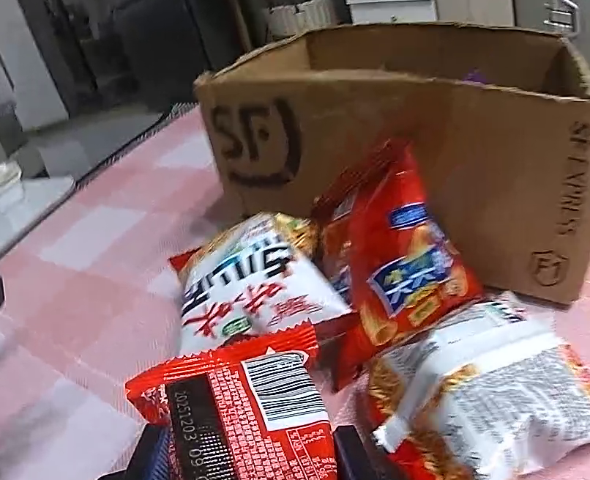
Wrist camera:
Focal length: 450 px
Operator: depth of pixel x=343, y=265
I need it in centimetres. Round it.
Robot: Estimated at 17cm.
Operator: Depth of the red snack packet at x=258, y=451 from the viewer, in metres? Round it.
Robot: Somewhere near 0.11m.
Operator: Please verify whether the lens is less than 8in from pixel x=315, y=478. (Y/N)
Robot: Y
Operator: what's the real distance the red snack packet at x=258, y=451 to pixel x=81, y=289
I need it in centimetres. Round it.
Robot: Looks like 23cm.
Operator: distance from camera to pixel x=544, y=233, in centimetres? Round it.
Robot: Pixel x=544, y=233 sits about 17cm away.
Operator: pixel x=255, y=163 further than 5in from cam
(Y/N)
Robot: Y
